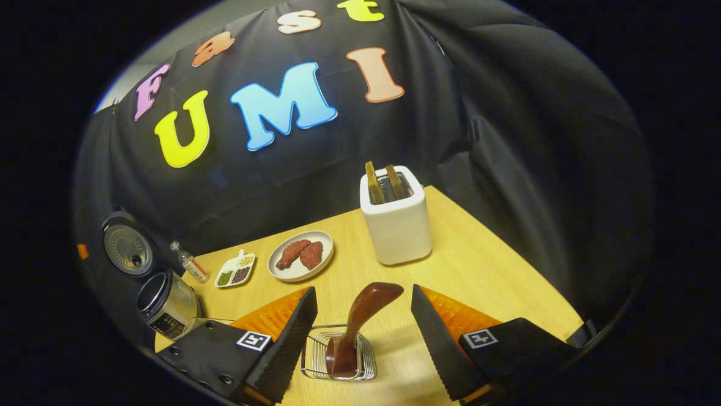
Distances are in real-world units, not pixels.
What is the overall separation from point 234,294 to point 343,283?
0.343 m

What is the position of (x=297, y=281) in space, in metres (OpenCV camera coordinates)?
(-0.158, 0.220, 0.436)

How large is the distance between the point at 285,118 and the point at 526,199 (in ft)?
3.152

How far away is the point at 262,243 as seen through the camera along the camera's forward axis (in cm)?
66.2

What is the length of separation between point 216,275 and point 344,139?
745mm

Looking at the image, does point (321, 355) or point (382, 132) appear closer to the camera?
point (321, 355)

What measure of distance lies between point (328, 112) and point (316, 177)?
28.2 cm

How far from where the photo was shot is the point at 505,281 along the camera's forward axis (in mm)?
253

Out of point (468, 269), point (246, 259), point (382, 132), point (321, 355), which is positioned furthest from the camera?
point (382, 132)

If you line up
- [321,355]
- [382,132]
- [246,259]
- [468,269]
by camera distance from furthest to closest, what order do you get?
[382,132] > [246,259] > [468,269] > [321,355]

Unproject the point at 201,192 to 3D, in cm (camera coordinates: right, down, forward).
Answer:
(-67.7, -5.7, 63.0)

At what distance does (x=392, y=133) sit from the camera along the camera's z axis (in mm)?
728

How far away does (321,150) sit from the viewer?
68.9 cm

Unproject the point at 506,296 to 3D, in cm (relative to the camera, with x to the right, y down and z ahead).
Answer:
(24.8, 17.6, 22.7)

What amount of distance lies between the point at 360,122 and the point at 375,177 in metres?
0.444

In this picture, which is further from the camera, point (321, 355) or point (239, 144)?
point (239, 144)

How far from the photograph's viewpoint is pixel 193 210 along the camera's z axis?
642 mm

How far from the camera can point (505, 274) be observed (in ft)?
0.874

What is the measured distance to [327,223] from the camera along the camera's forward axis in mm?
670

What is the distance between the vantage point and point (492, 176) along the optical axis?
26.00 inches

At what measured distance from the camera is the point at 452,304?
10.1 centimetres

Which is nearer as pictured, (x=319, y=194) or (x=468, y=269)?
(x=468, y=269)

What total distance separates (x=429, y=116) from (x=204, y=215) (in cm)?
109.3
